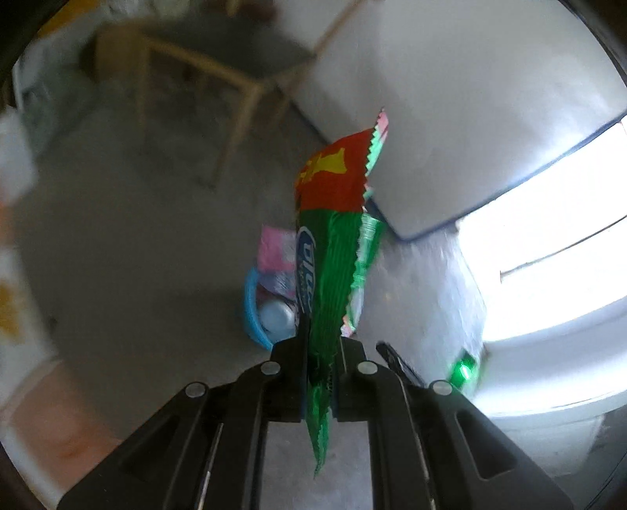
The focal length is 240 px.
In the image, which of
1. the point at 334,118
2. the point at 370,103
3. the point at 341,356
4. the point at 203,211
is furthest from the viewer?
the point at 334,118

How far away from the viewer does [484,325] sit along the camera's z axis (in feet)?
4.53

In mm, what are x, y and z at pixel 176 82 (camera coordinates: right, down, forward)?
(-600, -792, 697)

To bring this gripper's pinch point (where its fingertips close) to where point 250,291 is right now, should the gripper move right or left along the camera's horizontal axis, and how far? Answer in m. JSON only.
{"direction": "left", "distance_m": 0.116}

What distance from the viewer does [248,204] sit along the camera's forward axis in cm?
71.4

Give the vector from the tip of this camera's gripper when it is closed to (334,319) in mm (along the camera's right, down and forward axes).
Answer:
(8, -15, -46)

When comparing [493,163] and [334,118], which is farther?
[334,118]

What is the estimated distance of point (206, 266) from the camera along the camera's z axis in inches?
23.34

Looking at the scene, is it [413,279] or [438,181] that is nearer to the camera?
[438,181]

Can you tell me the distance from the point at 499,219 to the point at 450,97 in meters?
1.75

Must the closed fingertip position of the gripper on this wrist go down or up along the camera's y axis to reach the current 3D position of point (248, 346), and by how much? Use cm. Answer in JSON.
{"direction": "down", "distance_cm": 17.8}

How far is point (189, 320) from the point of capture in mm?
528

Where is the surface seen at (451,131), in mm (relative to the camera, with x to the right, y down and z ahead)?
(494, -476, 665)

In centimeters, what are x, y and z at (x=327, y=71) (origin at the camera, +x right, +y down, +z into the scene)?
(5.8, -82.8, 79.1)

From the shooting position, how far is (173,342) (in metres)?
0.49

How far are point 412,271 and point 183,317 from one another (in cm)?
92.7

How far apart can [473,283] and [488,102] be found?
1.24 metres

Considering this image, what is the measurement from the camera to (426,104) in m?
0.66

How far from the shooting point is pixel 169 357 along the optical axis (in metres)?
0.47

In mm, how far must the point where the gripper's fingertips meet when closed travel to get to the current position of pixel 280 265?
310

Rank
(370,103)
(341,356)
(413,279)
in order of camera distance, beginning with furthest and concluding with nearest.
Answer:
(413,279) > (370,103) > (341,356)

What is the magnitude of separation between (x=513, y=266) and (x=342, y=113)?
7.428 feet

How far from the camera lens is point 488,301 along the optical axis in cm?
151.9

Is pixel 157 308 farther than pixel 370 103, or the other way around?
pixel 370 103

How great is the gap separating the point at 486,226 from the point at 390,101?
185.4 cm

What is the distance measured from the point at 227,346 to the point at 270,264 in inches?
10.95

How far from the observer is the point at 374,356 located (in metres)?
0.77
